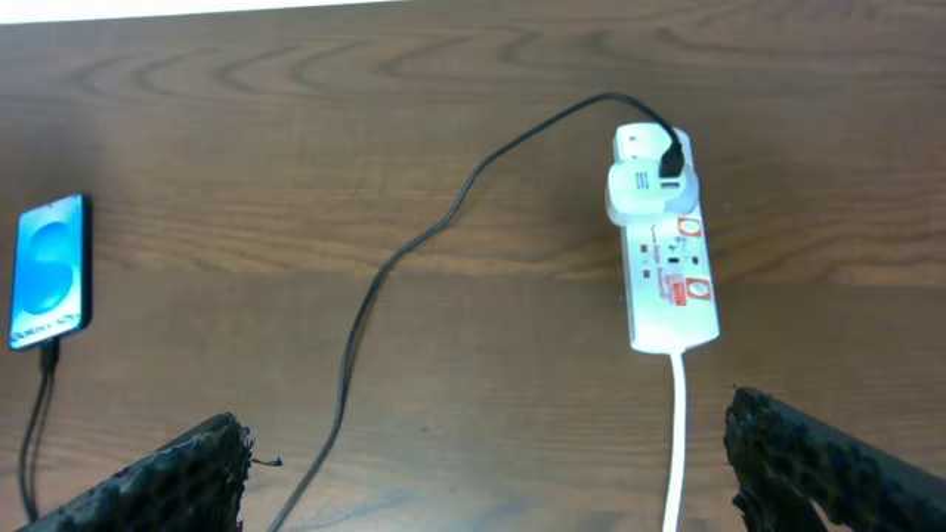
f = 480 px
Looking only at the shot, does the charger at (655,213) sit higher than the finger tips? yes
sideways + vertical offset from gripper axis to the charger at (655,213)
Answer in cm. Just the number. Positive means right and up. [+14.5, -4.9]
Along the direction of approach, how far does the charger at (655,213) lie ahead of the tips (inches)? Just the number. 11.4
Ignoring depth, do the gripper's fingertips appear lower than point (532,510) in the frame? no
